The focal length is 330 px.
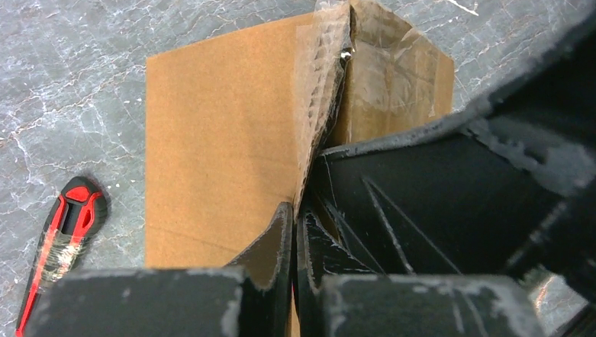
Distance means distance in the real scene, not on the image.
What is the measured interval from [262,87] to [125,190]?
0.207 m

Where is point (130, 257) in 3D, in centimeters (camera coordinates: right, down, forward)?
(-15.0, 8.0, 29.6)

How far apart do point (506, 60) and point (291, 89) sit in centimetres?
28.0

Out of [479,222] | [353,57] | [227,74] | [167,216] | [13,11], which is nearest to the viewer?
[479,222]

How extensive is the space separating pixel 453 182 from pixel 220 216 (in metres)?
0.125

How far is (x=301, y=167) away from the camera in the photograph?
0.409 ft

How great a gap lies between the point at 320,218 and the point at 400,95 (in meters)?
0.063

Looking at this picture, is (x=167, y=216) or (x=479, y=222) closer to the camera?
(x=479, y=222)

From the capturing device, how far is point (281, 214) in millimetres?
124

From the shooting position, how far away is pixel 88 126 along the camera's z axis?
28.4 cm

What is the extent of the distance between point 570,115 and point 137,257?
0.322 m

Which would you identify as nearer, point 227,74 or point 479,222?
point 479,222

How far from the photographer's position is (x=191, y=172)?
18.2 cm

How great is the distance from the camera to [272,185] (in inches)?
5.78

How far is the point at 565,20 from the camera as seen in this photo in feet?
1.037

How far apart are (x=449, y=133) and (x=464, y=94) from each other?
0.285m

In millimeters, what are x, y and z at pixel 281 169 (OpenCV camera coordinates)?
(-7, 0, 143)

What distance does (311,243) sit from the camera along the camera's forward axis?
96 millimetres

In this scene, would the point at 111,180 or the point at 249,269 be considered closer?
the point at 249,269

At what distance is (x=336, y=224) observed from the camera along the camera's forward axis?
11.6 cm

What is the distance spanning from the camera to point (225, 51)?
161mm

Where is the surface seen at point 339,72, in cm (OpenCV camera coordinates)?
(1.4, -3.2, 11.1)

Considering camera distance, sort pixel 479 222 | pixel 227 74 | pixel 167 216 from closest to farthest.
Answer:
1. pixel 479 222
2. pixel 227 74
3. pixel 167 216
